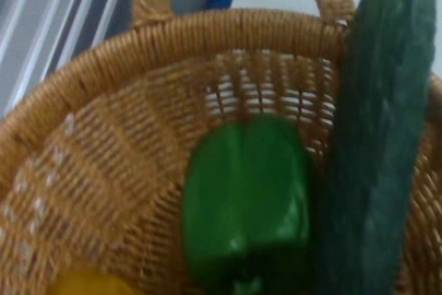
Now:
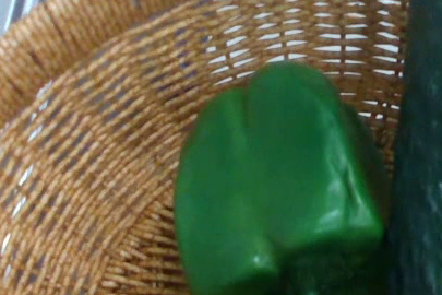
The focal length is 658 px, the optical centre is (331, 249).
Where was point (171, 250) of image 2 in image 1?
[160, 229]
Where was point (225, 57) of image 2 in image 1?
[216, 96]
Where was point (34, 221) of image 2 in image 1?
[66, 195]
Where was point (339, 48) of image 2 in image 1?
[298, 100]
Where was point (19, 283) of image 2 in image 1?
[50, 237]
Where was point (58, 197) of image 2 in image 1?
[85, 180]
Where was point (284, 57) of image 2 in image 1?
[258, 100]
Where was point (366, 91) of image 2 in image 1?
[313, 133]
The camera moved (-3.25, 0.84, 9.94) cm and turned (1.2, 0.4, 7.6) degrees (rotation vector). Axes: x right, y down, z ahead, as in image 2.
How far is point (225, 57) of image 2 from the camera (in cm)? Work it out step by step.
Same point in image 1: (216, 96)
Lens distortion: small
Without the rotation = (216, 96) rotated by (-1.2, -0.4, -7.6) degrees = (194, 127)
Disparity in y = 127 − 57 = 70 px
Pixels from centre = 127 − 249 = -122 px
Depth = (focal length × move down − pixels from centre × move ahead) ÷ disparity = (658 × 0.84 − (-122) × 9.94) ÷ 70 = (552.72 − (-1212.68)) ÷ 70 = 1765.4 ÷ 70 = 25.2 cm
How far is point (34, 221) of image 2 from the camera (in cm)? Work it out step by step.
Same point in image 1: (66, 195)
Lens distortion: small
Without the rotation = (66, 195) rotated by (-1.2, -0.4, -7.6) degrees = (57, 245)
Disparity in y = 245 − 221 = 24 px
Pixels from centre = 245 − 249 = -4 px
Depth = (focal length × move down − pixels from centre × move ahead) ÷ disparity = (658 × 0.84 − (-4) × 9.94) ÷ 24 = (552.72 − (-39.76)) ÷ 24 = 592.48 ÷ 24 = 24.7 cm
